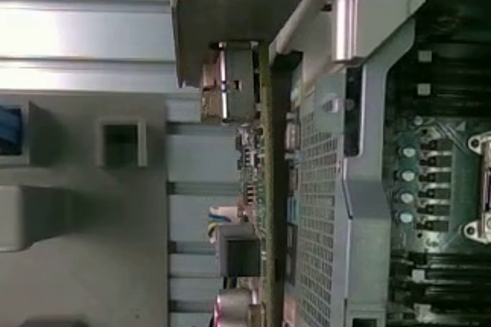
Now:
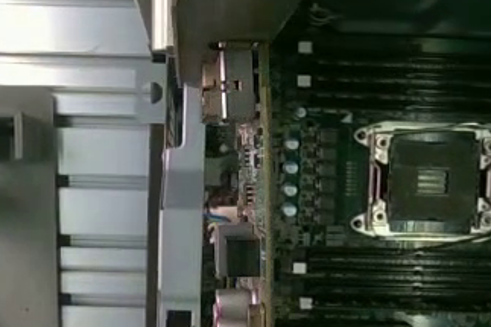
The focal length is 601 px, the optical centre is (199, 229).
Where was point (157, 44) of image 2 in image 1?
[341, 55]
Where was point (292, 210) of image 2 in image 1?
[408, 217]
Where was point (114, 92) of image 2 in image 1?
hidden
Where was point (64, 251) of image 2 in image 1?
[173, 258]
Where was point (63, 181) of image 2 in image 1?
[171, 188]
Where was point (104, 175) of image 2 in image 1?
[214, 182]
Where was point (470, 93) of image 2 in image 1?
out of view
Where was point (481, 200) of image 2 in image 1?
out of view
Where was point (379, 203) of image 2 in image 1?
out of view
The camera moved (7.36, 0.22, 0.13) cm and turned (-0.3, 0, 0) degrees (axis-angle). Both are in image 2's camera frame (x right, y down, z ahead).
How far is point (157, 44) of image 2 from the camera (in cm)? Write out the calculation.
Match in image 1: (341, 55)
Lens distortion: small
Without the rotation = (341, 55) rotated by (0.3, 0, 0) degrees = (341, 52)
Disparity in x = 341 - 157 = 184 px
Pixels from centre = 341 - 199 = 142 px
Depth = (focal length * move right - pixels from centre * move ahead) / disparity = (601 * 7.36 - 142 * 0.13) / 184 = (4423.36 - 18.46) / 184 = 4404.9 / 184 = 23.9 cm
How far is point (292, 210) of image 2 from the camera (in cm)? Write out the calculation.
Match in image 1: (408, 217)
Lens distortion: small
Without the rotation = (408, 217) rotated by (0.3, 0, 0) degrees = (408, 214)
Disparity in x = 408 - 292 = 116 px
Pixels from centre = 408 - 199 = 209 px
Depth = (focal length * move right - pixels from centre * move ahead) / disparity = (601 * 7.36 - 209 * 0.13) / 116 = (4423.36 - 27.17) / 116 = 4396.19 / 116 = 37.9 cm
